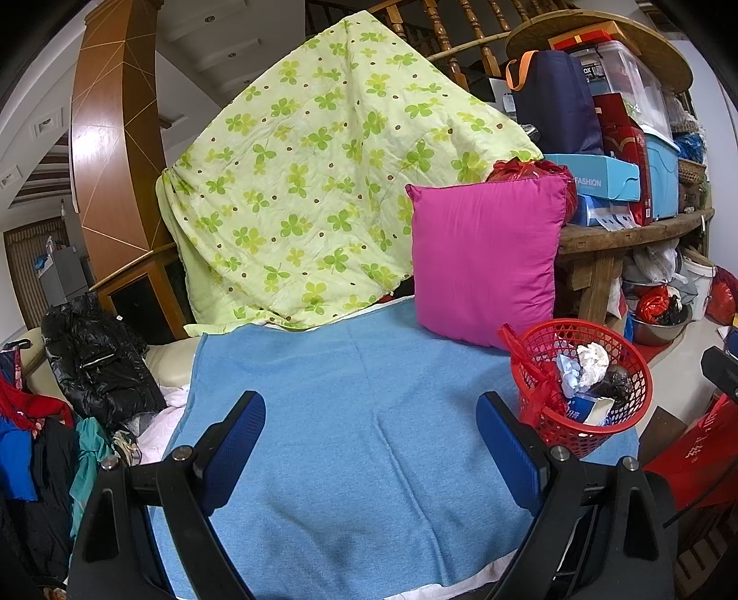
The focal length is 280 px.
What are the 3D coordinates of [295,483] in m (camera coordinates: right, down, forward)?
(-0.124, 0.280, 0.407)

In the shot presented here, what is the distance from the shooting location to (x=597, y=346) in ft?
0.973

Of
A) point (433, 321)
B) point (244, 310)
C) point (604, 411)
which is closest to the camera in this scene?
point (604, 411)

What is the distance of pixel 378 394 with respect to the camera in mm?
568

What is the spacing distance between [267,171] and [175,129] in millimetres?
3571

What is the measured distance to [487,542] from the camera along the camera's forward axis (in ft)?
0.827

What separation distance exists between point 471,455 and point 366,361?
362mm

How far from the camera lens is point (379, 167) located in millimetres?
870

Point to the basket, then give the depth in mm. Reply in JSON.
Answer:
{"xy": [581, 383], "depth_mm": 282}

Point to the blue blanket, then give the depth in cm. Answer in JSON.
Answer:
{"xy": [360, 416], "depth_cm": 52.5}

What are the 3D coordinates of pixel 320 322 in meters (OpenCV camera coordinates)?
(-0.173, 0.021, 1.000)

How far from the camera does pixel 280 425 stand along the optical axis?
0.544 meters

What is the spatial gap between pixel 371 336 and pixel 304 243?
0.543m

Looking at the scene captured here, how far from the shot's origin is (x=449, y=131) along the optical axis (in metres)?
0.679

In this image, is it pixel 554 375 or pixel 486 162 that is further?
pixel 486 162

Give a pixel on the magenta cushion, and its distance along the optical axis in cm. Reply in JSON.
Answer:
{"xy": [485, 259], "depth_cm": 51.2}

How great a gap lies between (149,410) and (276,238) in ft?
2.657

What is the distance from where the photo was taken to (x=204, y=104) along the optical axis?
2.546 meters

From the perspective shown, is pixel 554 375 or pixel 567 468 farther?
pixel 554 375

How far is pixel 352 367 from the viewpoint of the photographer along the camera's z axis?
679mm
